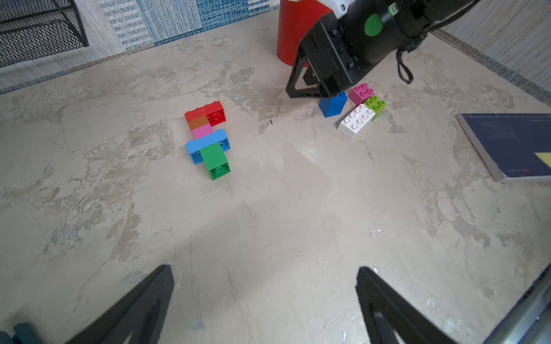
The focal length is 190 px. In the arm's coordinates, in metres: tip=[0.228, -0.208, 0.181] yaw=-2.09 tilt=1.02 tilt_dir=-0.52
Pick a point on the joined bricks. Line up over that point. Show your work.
Joined bricks: pixel (208, 138)
Where the gripper would land: (265, 285)
Gap right in the image ≈ -0.089 m
Gap up in the image ≈ 0.183 m
Image right, in the arm's axes = (cos(yaw), sin(yaw)) = (cos(-2.09), sin(-2.09)) = (-0.496, -0.868)
Image up, in the arm's axes = (-sin(yaw), cos(yaw)) = (0.868, -0.496)
Move = gap right × image right + gap up × image up = -0.089 × (-0.496, -0.868) + 0.183 × (0.868, -0.496) = (0.203, -0.014) m
Goal = tip + move = (0.228, -0.208) + (0.203, -0.014) = (0.431, -0.222) m
Distance to move = √(0.203² + (-0.014)²) = 0.203 m
Lined up before the move (within 0.02 m)? 0.203 ≥ 0.02, so no
